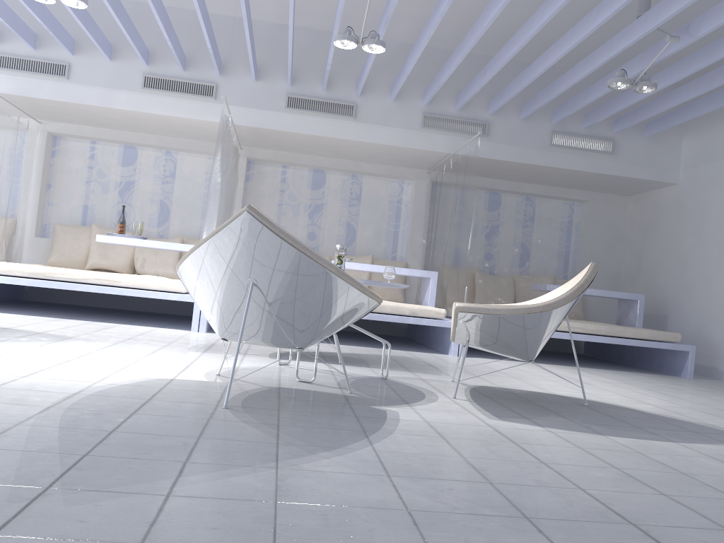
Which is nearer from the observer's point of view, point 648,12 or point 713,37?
point 648,12

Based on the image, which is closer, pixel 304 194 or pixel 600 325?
pixel 600 325

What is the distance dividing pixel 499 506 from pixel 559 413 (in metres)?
1.58

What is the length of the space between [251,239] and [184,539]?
138cm

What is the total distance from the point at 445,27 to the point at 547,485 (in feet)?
17.1

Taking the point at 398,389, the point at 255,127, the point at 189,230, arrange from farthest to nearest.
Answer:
the point at 189,230 → the point at 255,127 → the point at 398,389

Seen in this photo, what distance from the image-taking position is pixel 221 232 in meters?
2.38

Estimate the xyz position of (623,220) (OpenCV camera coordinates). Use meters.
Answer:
(3.26, -0.64, 7.80)

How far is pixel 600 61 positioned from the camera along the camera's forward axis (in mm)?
4940

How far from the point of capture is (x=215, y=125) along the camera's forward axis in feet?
20.9

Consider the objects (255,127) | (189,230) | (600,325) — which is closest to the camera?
(600,325)

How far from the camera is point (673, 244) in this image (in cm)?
680

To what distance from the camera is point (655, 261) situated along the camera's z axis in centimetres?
711

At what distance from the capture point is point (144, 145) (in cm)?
718

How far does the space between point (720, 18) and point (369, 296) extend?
3.26 metres

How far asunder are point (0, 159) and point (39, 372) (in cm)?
440

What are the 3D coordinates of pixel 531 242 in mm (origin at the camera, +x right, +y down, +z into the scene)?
(2121, -359, 7852)

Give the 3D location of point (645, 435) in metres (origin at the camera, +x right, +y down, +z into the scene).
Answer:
(1.18, 0.68, 2.61)

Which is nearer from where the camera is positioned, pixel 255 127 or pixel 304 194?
pixel 255 127

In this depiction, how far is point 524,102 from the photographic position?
21.7 ft

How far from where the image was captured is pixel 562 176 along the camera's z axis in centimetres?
706

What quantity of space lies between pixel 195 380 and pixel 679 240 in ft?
18.9

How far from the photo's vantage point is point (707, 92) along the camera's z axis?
6507mm
